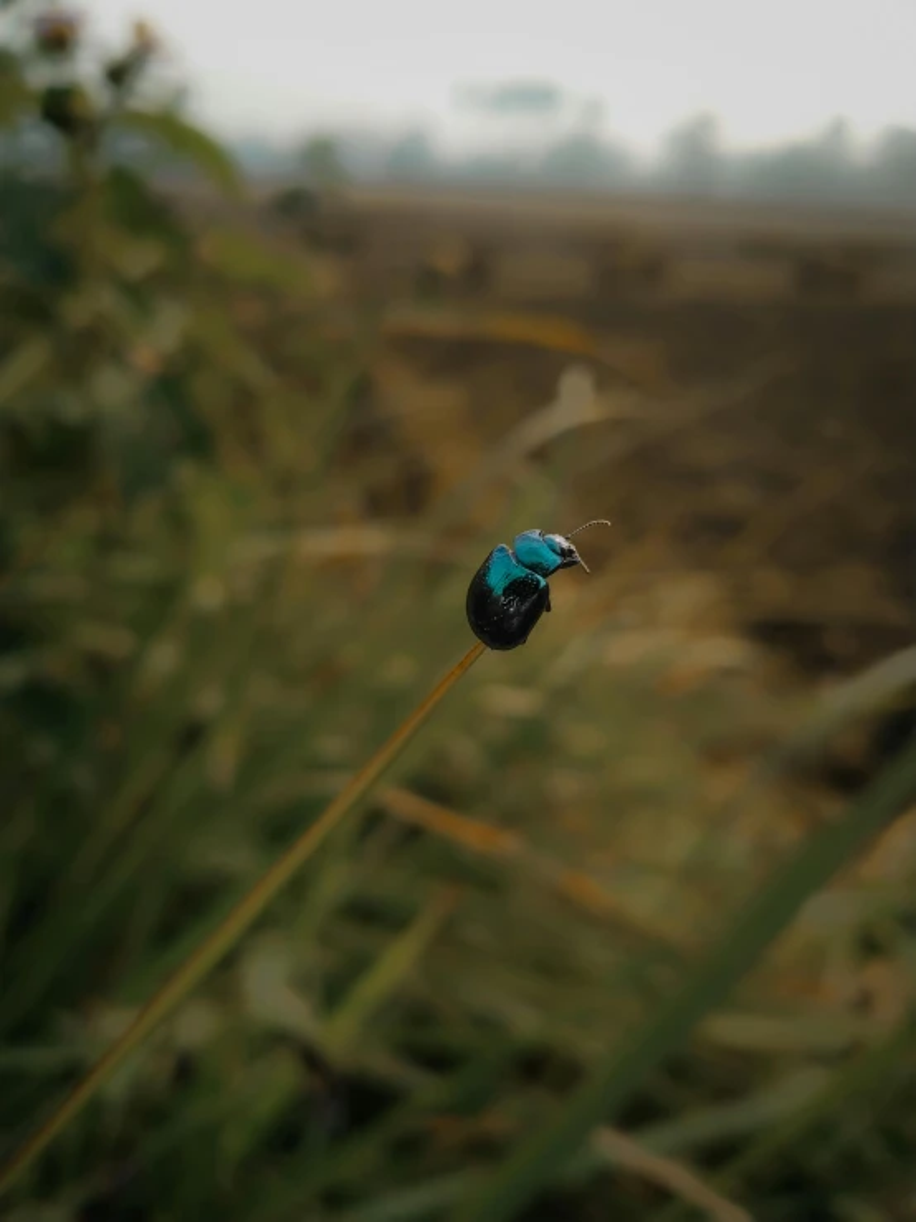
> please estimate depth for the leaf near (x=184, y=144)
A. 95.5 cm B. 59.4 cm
B.
